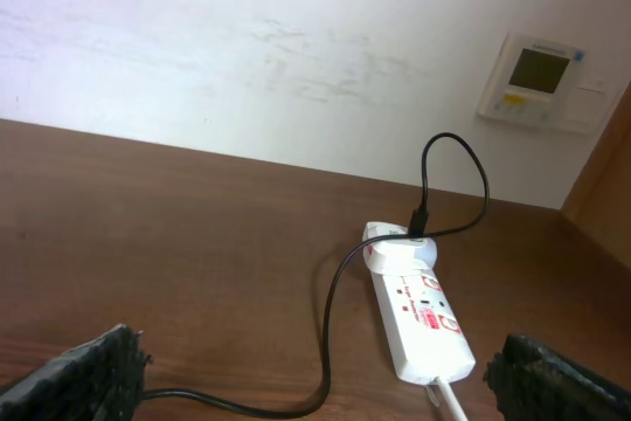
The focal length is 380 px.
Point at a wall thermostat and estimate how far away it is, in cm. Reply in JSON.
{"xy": [539, 95], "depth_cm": 61.0}
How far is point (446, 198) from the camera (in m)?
0.655
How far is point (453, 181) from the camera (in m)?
0.676
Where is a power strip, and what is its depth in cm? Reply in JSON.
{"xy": [430, 350], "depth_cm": 30.3}
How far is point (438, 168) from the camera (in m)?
0.662
